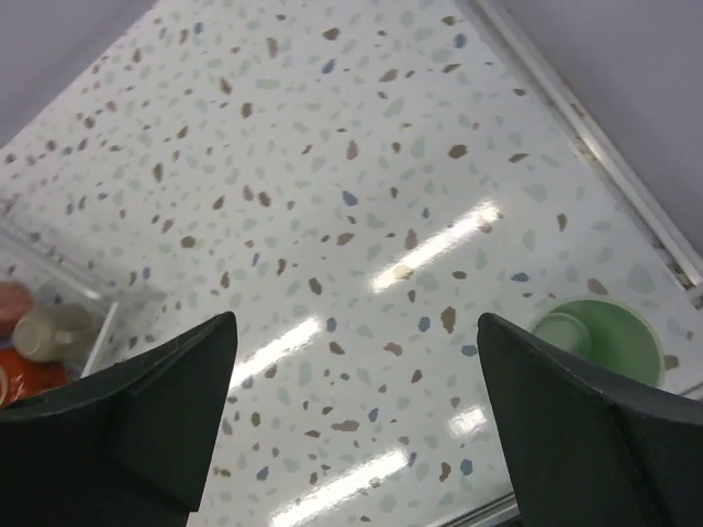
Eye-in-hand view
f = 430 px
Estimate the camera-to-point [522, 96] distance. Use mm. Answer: 430 mm
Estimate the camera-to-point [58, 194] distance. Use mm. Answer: 587 mm
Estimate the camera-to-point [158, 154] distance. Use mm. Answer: 545 mm
